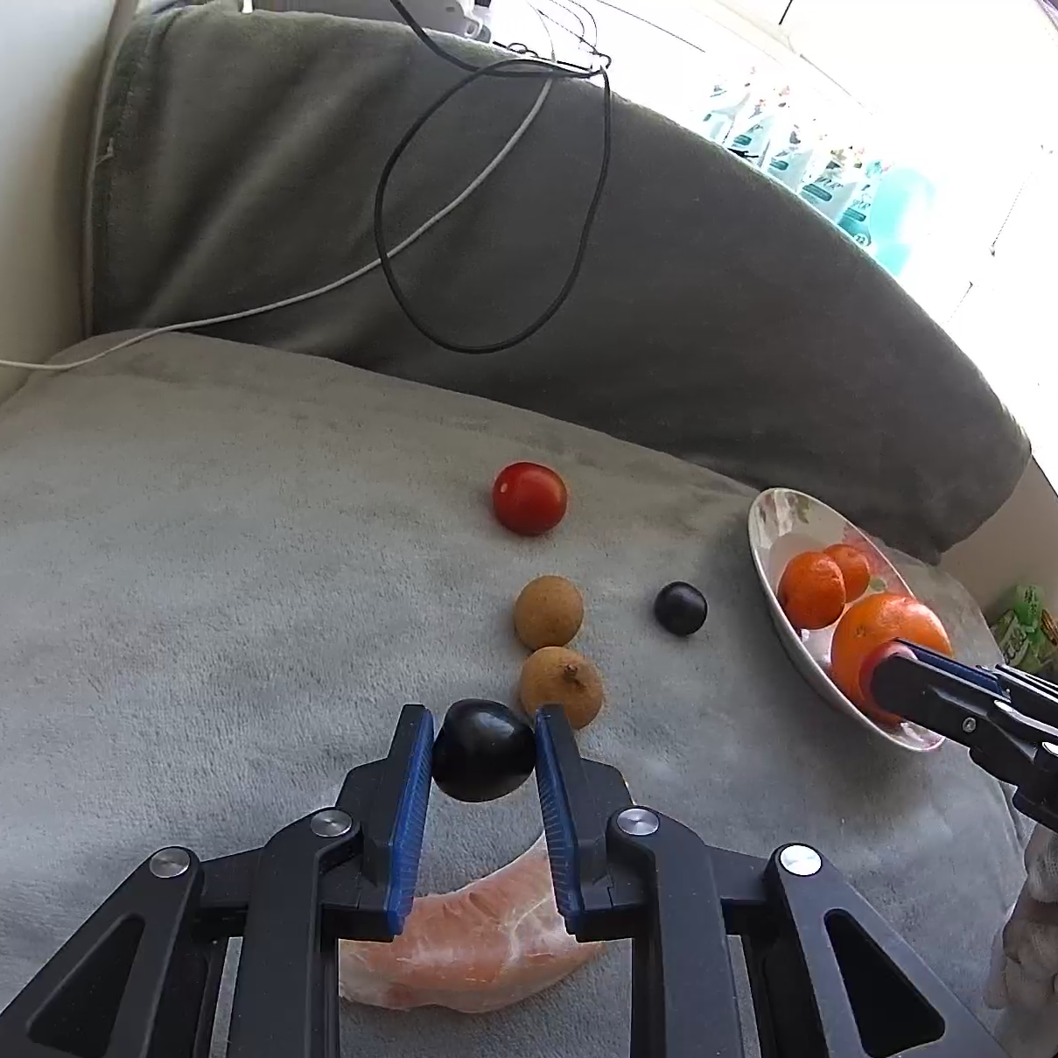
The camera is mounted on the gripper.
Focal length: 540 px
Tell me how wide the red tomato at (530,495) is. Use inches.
Probably around 1.3 inches.
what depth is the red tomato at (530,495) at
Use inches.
It's roughly 8.7 inches from the lens.
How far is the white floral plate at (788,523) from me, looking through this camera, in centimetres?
28.6 centimetres from the camera.
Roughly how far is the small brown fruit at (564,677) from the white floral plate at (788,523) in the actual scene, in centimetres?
Straight line: 21.1 centimetres.
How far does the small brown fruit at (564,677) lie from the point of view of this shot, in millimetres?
It's about 164 millimetres away.
